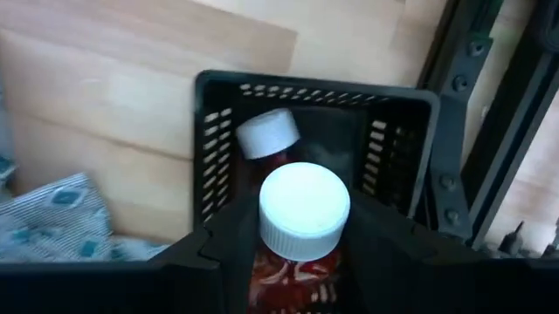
Q: Estimate how far from the lens the spot at 203,12 is.
[A] 0.11 meters
[B] 0.17 meters
A: [B]
Q: Out of the spot at 438,51 and the spot at 233,291, which is closer in?
[A] the spot at 438,51
[B] the spot at 233,291
A: [B]
Q: Using depth, how far is the spot at 145,21 from the spot at 394,179?
[A] 0.08 meters
[B] 0.17 meters
A: [B]
Q: For this photo, is the spot at 394,179 or the spot at 481,133 closer to the camera?
[A] the spot at 394,179
[B] the spot at 481,133
A: [A]
Q: camera to the spot at 145,21 distance pls
[A] 0.17 meters
[B] 0.31 meters
A: [A]
